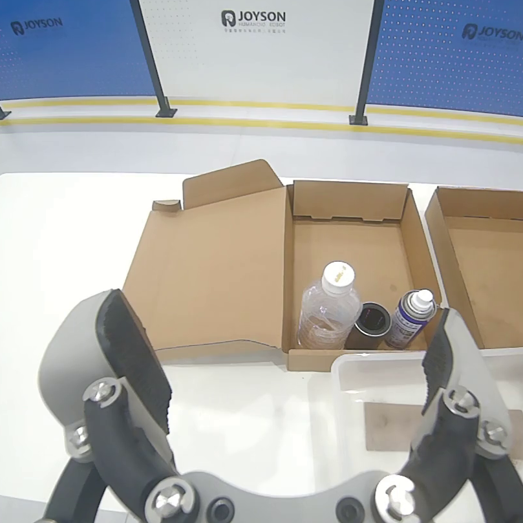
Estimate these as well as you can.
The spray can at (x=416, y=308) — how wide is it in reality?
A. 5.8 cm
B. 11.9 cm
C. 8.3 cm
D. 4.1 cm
D
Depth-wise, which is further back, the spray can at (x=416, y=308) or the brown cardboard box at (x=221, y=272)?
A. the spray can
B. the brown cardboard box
B
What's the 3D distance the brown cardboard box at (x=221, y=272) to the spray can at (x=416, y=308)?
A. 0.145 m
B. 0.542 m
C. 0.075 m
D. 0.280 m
D
